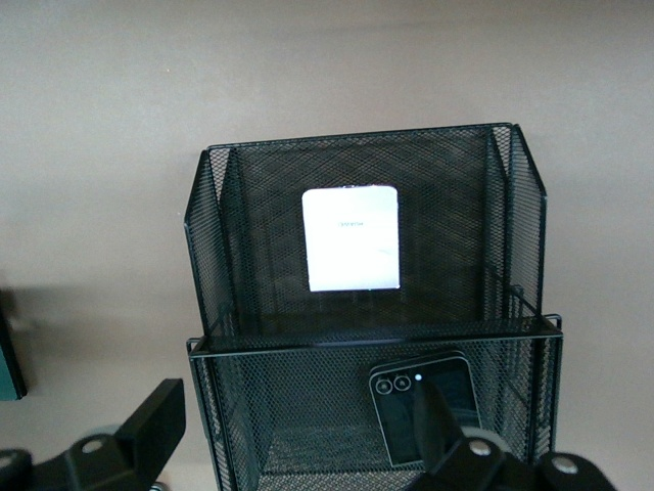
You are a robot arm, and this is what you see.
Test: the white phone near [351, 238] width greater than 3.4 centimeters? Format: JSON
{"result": true}
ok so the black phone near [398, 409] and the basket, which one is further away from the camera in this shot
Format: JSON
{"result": "basket"}
